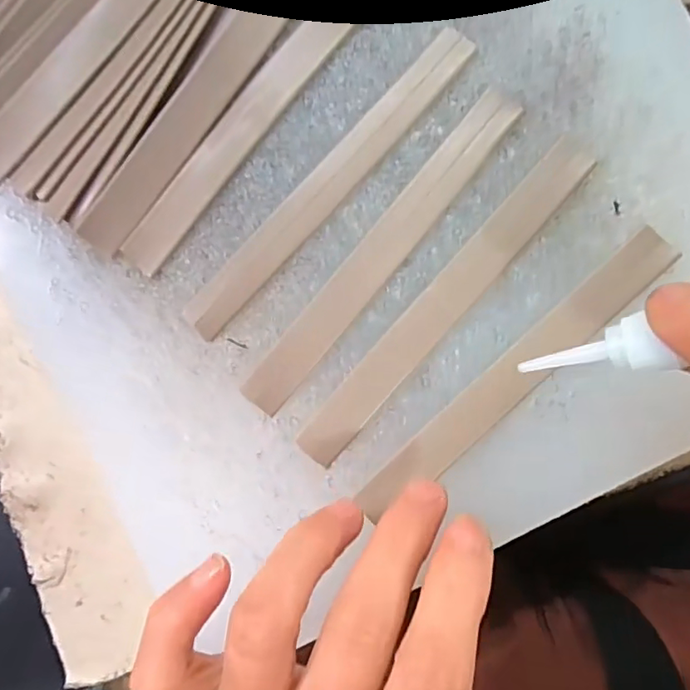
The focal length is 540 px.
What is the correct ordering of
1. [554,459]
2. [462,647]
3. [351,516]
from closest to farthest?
[462,647]
[351,516]
[554,459]

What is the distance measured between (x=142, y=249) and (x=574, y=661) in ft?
0.85

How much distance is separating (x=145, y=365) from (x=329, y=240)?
7.9 centimetres

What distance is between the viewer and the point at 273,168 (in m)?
0.19

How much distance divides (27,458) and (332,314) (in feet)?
0.45

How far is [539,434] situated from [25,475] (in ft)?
0.64

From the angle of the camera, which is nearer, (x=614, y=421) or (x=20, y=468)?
(x=614, y=421)

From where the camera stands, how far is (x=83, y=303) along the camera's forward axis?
0.19 m

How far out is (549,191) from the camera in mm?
181

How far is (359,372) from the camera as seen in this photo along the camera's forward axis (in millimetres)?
185

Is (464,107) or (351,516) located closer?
(351,516)

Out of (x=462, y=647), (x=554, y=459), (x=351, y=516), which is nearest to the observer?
(x=462, y=647)

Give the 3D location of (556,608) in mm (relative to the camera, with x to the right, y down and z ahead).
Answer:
(107, 133, 271)

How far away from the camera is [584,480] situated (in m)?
0.18

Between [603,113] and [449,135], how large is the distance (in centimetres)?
5.3

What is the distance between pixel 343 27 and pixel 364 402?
5.20 inches

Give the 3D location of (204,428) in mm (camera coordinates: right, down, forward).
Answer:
(-50, 30, 190)

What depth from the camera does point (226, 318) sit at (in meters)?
0.19

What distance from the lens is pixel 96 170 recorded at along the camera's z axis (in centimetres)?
18.8

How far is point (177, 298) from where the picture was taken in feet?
0.63

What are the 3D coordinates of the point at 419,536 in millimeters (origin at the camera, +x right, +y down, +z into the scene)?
(21, 53, 149)

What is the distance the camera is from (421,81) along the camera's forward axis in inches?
7.33
